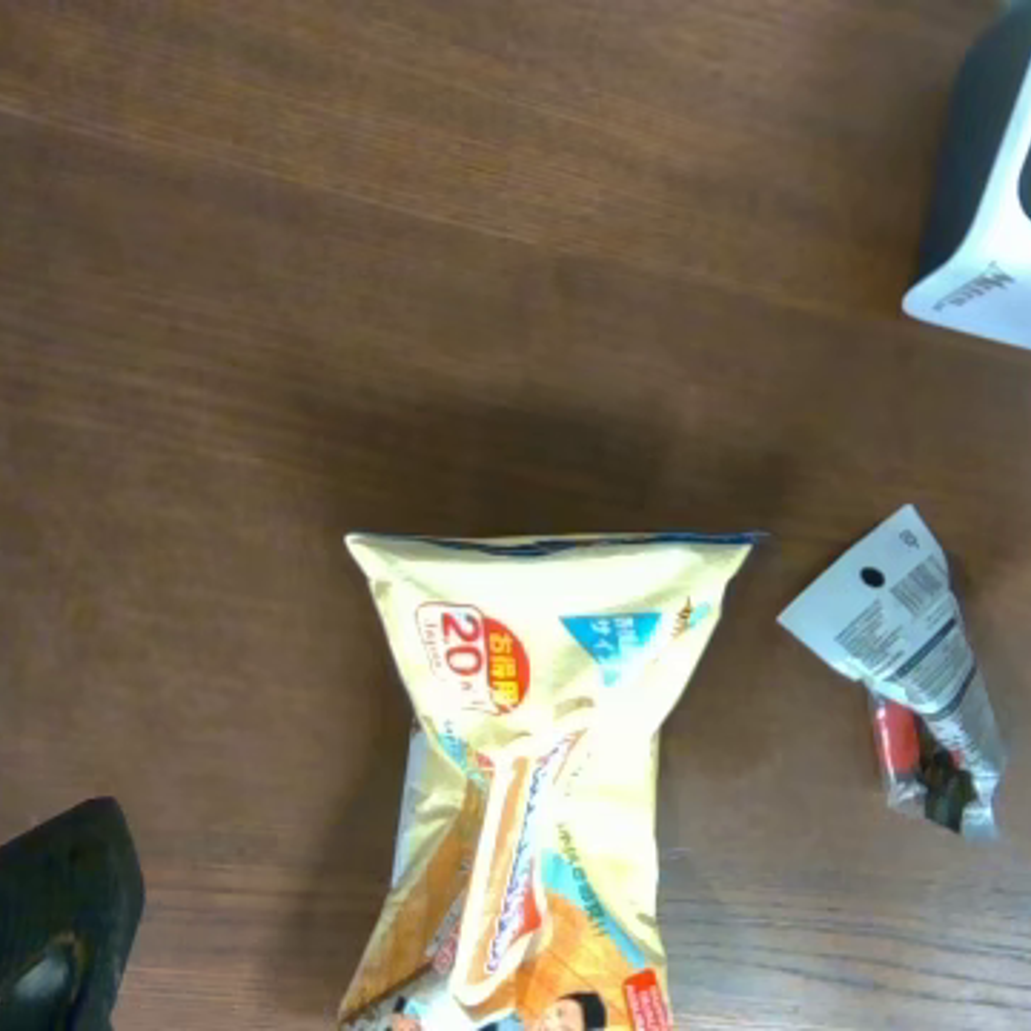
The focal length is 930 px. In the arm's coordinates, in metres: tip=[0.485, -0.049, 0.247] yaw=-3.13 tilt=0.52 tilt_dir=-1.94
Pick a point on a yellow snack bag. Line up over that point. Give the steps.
Yellow snack bag: pixel (551, 628)
Going straight down, the gripper lands at: (468, 645)
Error right in the picture ≈ 0.026 m
Error up in the picture ≈ 0.004 m
Picture right, in the arm's axes = (cos(yaw), sin(yaw)) = (cos(-3.13), sin(-3.13)) = (-1.000, -0.012)
Picture up, in the arm's axes = (-sin(yaw), cos(yaw)) = (0.012, -1.000)
Move = error right × picture right + error up × picture up = 0.026 × (-1.000, -0.012) + 0.004 × (0.012, -1.000) = (-0.026, -0.004) m
Target = tip + move = (0.485, -0.049) + (-0.026, -0.004) = (0.459, -0.053) m
Distance to move = √((-0.026)² + (-0.004)²) = 0.026 m
Lined up before moving (within 0.02 m)? 0.026 ≥ 0.02, so no
